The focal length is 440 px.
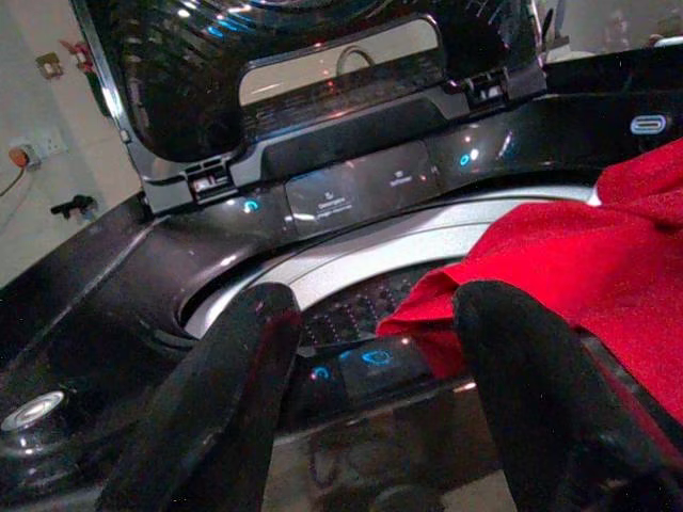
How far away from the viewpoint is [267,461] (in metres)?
0.084

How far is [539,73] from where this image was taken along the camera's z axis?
511mm

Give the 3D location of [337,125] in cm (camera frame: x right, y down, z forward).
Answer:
(-0.8, -15.8, 51.7)

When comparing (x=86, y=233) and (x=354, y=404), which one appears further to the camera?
(x=86, y=233)

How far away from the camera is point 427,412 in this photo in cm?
12.2

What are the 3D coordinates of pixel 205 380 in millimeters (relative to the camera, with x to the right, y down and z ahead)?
(-22, 19, 67)

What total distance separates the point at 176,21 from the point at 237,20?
0.192 feet

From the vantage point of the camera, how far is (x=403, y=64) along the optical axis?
52.6cm

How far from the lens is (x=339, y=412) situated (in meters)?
0.123

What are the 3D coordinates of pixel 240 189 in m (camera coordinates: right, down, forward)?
(-0.123, -0.081, 0.514)

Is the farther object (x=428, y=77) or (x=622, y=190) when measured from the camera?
(x=428, y=77)

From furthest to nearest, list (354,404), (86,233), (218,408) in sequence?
(86,233), (354,404), (218,408)

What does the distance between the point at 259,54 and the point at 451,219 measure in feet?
1.051

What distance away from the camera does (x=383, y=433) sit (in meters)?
0.122

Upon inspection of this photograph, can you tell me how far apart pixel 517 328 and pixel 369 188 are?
19.01 inches

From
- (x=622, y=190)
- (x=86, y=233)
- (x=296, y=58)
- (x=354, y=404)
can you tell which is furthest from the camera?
(x=296, y=58)

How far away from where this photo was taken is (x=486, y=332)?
0.087 meters

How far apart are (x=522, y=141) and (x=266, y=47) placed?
31.6cm

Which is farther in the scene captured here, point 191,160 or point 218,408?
point 191,160

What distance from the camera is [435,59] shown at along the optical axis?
1.667 feet

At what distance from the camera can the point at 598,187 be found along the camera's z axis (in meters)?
0.312

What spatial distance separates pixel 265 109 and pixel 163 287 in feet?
0.797

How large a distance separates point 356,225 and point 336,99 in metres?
0.158
